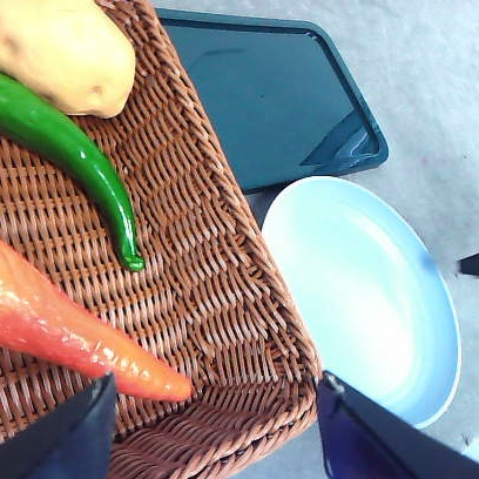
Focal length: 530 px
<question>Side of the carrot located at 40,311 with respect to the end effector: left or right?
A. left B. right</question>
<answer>A.</answer>
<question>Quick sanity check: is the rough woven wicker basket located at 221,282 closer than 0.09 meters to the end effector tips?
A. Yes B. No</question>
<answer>B.</answer>
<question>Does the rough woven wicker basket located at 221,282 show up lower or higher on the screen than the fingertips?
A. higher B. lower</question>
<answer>A.</answer>
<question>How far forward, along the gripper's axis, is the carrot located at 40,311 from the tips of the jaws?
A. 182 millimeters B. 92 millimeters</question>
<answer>B.</answer>
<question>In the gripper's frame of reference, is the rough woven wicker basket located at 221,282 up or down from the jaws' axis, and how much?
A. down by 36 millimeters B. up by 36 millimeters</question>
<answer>A.</answer>
